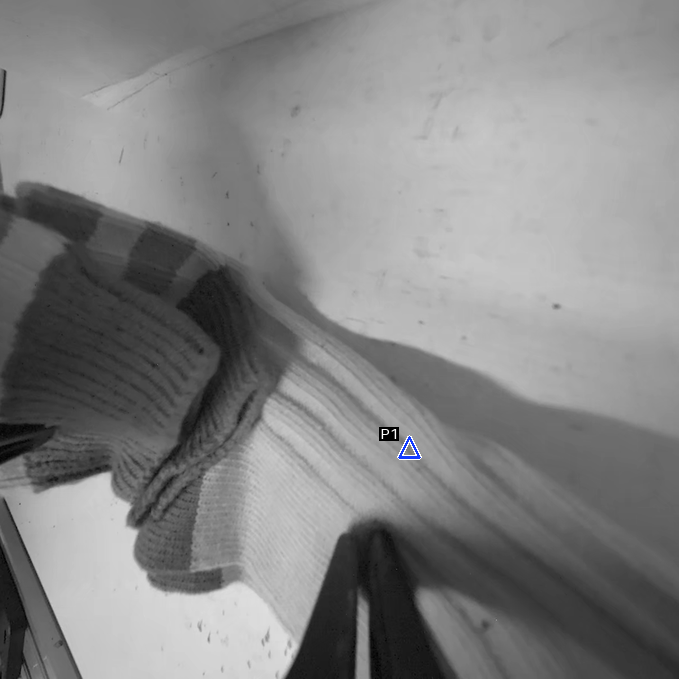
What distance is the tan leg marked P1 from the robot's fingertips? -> About 2.9 cm
